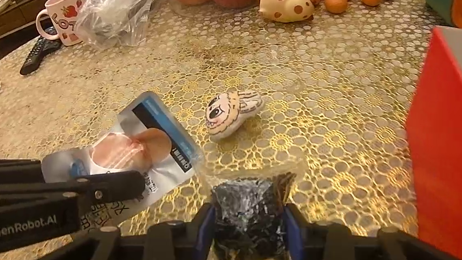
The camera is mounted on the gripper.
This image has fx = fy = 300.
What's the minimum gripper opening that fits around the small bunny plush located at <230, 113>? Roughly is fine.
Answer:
Approximately 56 millimeters.
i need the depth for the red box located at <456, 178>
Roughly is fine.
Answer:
Somewhere near 149 millimeters.
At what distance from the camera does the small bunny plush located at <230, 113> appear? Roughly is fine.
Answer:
Roughly 270 millimeters.
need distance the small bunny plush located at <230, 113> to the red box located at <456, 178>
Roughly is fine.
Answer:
The distance is about 191 millimeters.
